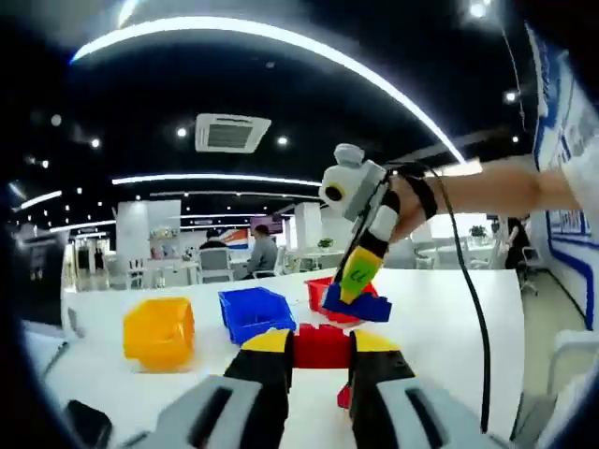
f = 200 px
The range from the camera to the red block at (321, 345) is 9.7 cm.
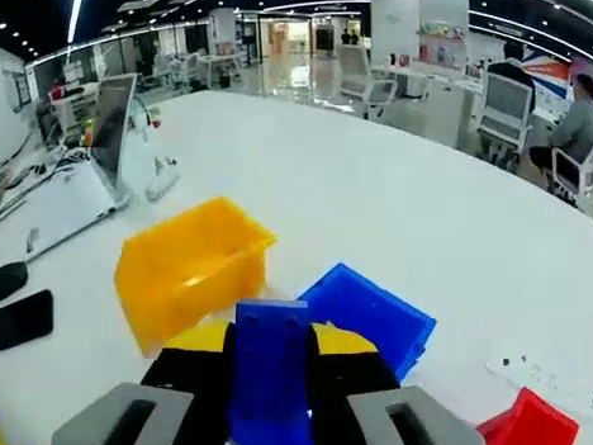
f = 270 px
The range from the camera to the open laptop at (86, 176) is 53.0 cm.
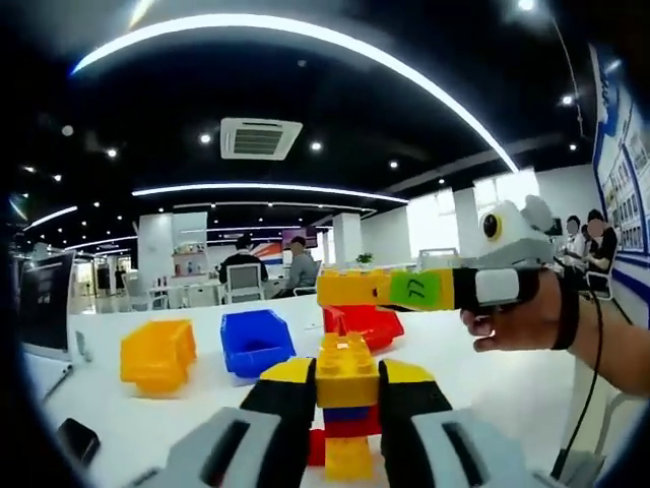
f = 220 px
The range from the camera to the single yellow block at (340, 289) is 14.4 cm.
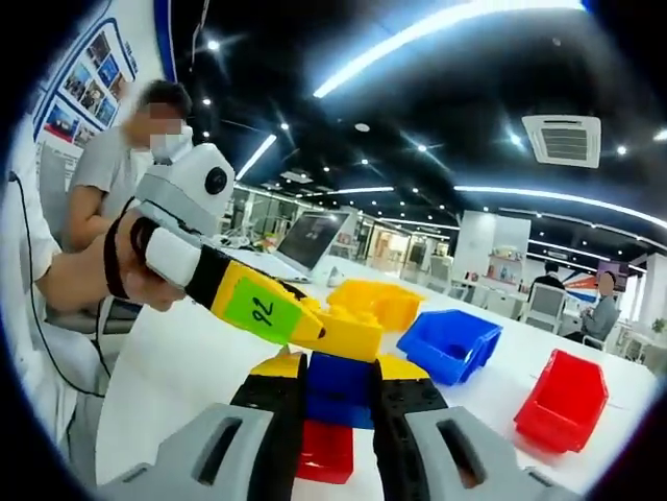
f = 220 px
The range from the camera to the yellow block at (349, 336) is 9.8 cm.
